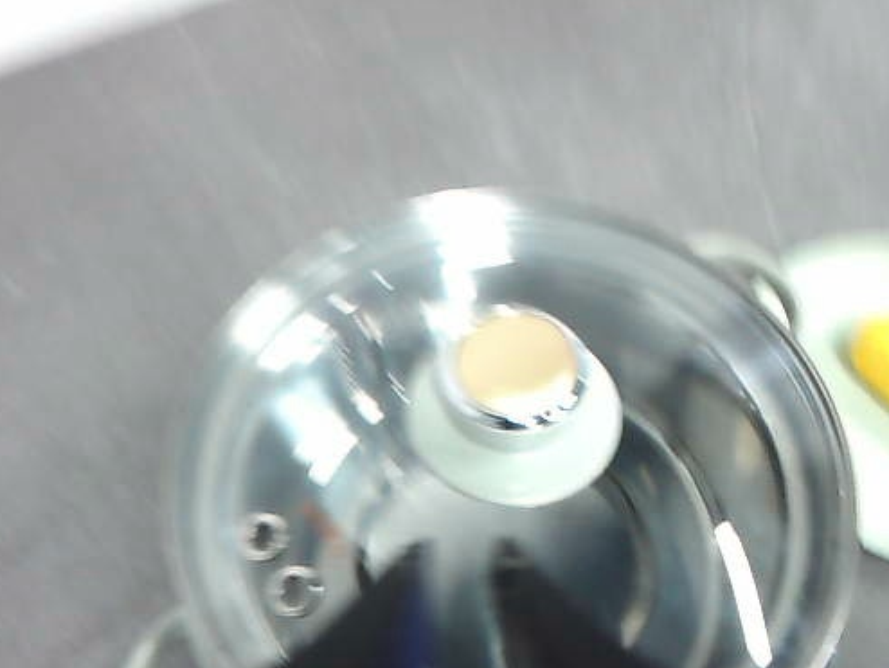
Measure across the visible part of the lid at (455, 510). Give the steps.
Real size ≈ 24.3 cm
Edges: (189, 601), (819, 386)
Size in the image = √((819 - 189)² + (601 - 386)²) = 666 px
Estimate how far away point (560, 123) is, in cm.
60.2
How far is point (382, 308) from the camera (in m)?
0.36
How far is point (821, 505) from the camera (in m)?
0.30
